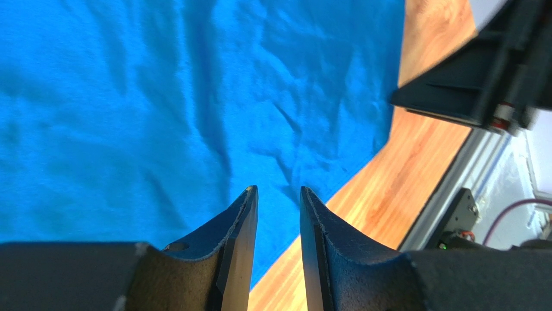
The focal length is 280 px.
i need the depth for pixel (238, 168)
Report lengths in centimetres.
21.3cm
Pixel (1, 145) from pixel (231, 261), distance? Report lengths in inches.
6.0in
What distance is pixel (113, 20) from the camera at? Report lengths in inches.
6.3in
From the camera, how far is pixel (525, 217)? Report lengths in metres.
0.568m
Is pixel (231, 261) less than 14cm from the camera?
yes
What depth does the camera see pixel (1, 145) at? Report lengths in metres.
0.140m
